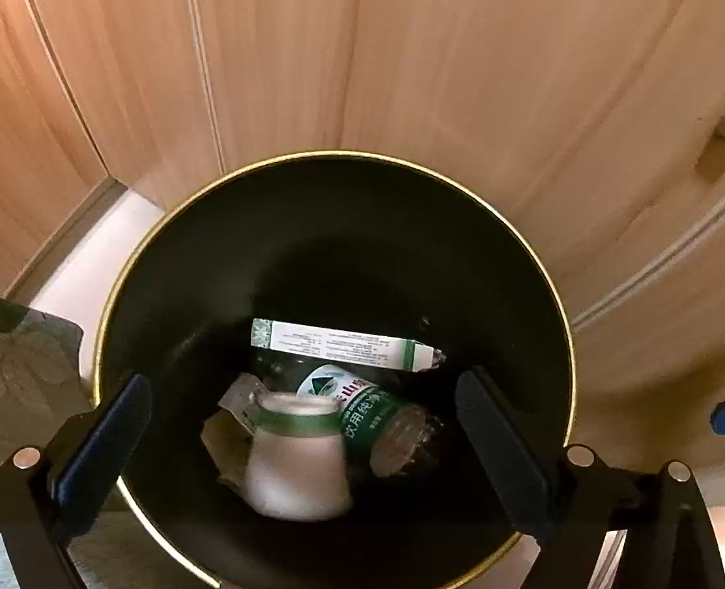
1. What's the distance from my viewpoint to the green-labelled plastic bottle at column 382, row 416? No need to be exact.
Roughly 29cm.
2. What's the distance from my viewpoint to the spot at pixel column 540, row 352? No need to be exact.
Roughly 22cm.
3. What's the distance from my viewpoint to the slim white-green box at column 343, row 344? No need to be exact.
Roughly 31cm.
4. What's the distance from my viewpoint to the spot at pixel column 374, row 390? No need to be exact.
Roughly 30cm.
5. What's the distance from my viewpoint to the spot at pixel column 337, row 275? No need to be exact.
Roughly 31cm.
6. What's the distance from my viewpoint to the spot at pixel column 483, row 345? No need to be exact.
Roughly 27cm.
